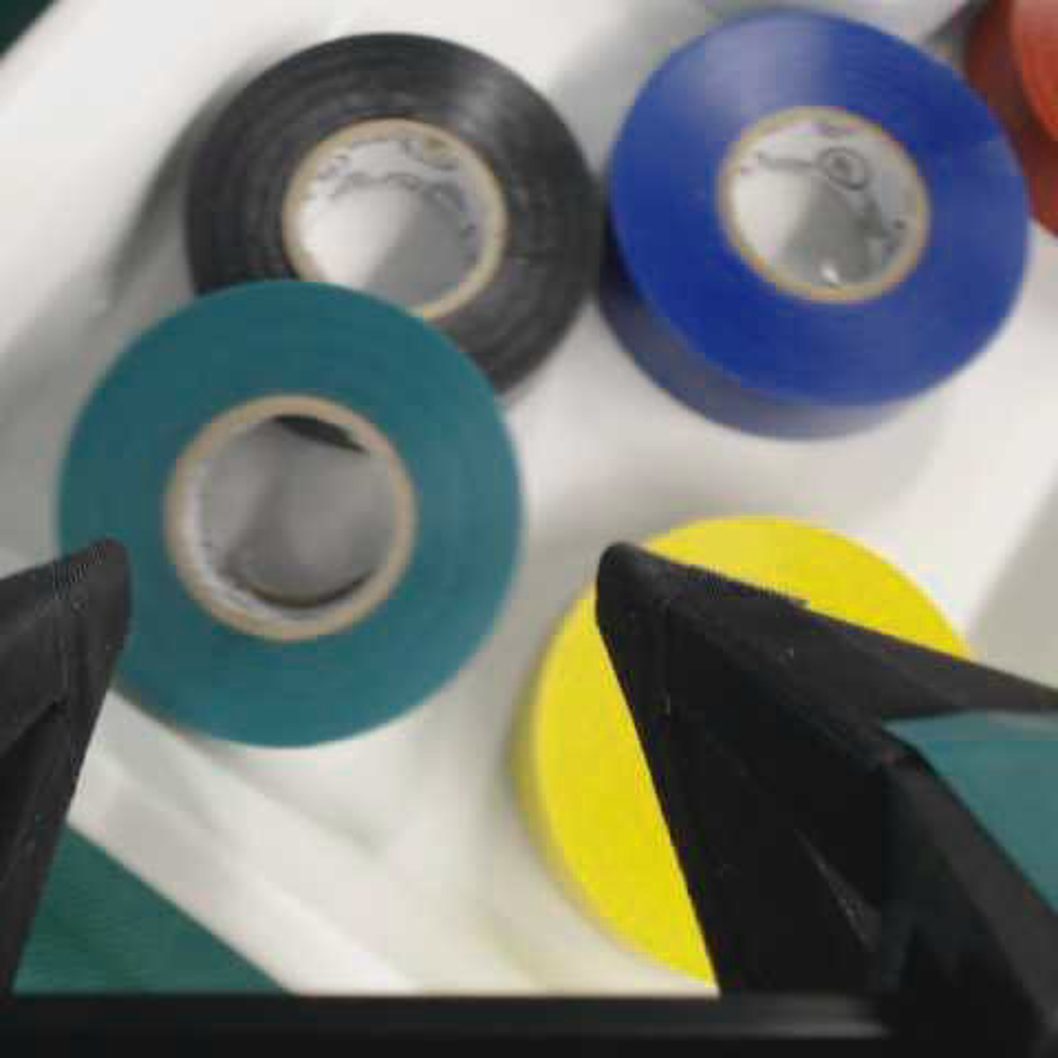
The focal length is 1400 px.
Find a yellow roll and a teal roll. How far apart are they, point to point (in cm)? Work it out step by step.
Yellow roll: pixel (585, 776), depth ≈ 21.7 cm
Teal roll: pixel (236, 666), depth ≈ 20.9 cm
Difference in the image plane ≈ 5.6 cm
Depth difference = 21.7 - 20.9 = 0.8 cm
Straight-line distance = √(difference in the image plane² + depth difference²) = √(5.6² + 0.8²) = 5.7 cm
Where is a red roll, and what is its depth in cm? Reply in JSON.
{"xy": [1010, 56], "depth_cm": 25.8}
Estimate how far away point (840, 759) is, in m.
0.095
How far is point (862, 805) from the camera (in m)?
0.092
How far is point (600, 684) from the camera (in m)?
0.221
